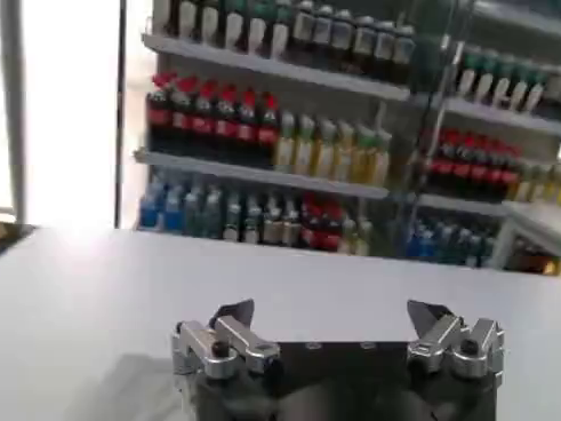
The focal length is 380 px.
- Check whether the distance from the camera to point column 91, row 176 is below 20 ft. Write 1 for yes and 0 for no.
= 1
- What distance separates point column 346, row 137 from point column 61, row 332 in feet? No need to be exact. Just the number.
= 4
- How much distance separates the camera from point column 411, row 153 in feet? No need to be exact. Just the number.
= 4
- Which one is farther, camera-wise: point column 472, row 275 or point column 465, row 163?
= point column 465, row 163
- Find the distance between point column 346, row 137 and the camera. Report lengths in feet. No need to be exact. Just the number.
= 4
- Q: distance between point column 411, row 153 and point column 91, row 176 in feet? No need to be exact. Just the number.
= 5
- Please report the distance between the lens and point column 264, row 249. Report lengths in feet. No need to be exact. Just the number.
= 2
